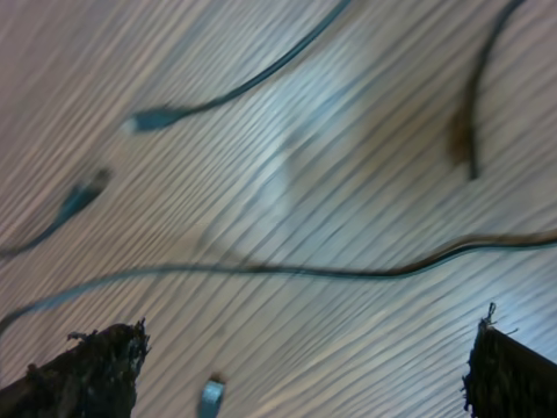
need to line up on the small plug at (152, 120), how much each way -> Left: 9.8 cm, up: 2.4 cm.
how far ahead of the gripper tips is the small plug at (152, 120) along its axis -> 15.9 cm.
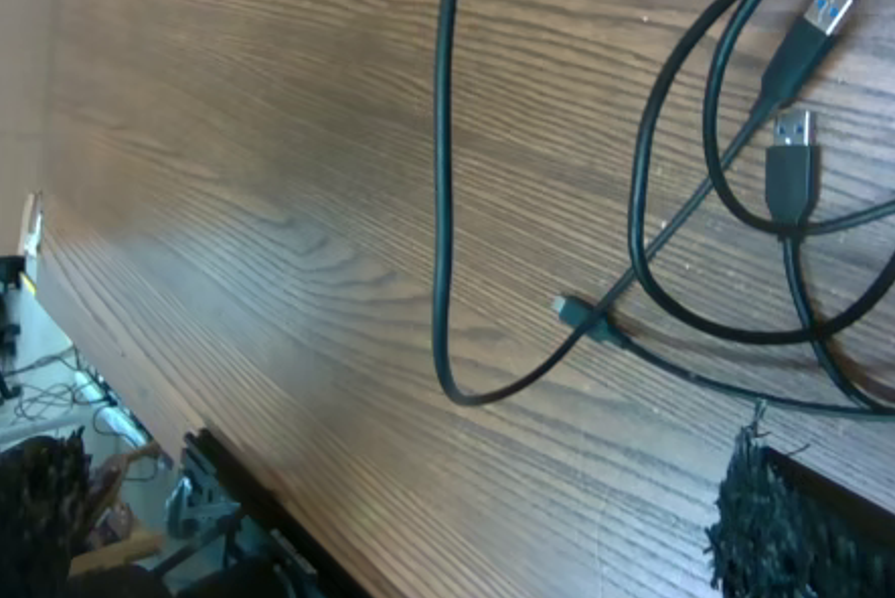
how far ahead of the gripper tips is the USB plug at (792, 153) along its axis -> 15.7 cm.
